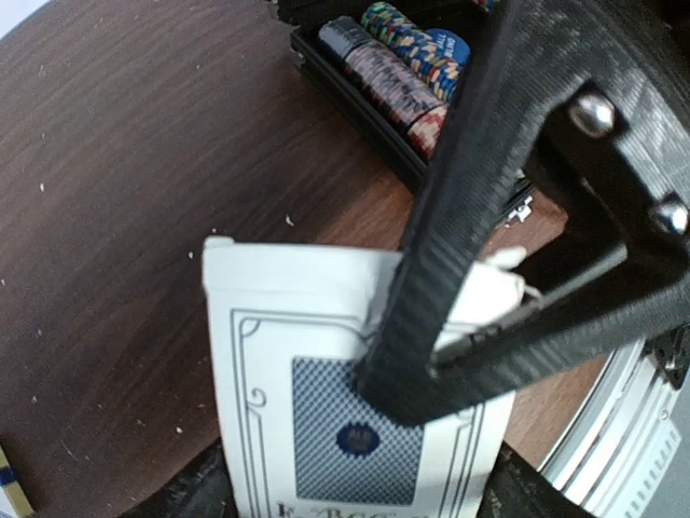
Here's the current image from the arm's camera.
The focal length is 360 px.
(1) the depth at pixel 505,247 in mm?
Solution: About 245 millimeters.
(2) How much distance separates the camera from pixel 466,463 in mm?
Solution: I'd say 72 millimeters.
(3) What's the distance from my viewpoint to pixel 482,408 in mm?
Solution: 69 millimeters.
